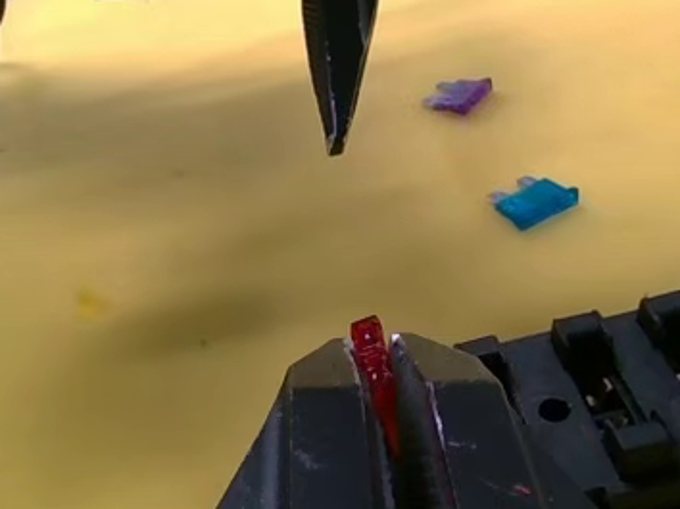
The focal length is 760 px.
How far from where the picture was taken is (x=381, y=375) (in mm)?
94

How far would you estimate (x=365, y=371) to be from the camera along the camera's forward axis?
0.09 meters

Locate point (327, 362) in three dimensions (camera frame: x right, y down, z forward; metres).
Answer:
(-0.001, 0.013, 0.087)

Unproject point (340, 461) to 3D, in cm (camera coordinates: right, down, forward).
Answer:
(0.0, 1.9, 6.8)

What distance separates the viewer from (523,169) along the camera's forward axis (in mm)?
244

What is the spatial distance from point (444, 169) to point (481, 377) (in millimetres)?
177

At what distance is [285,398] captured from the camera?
78 millimetres

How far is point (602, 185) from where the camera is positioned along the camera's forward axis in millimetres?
232

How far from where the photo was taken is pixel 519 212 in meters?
0.22

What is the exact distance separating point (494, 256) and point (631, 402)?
8.4cm

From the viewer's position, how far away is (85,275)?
0.797ft

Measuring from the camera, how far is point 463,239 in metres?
0.22

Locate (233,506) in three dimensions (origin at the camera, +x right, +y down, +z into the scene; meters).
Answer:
(-0.010, 0.023, 0.067)

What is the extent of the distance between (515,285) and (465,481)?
14.4 centimetres

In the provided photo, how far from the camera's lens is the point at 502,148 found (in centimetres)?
25.5
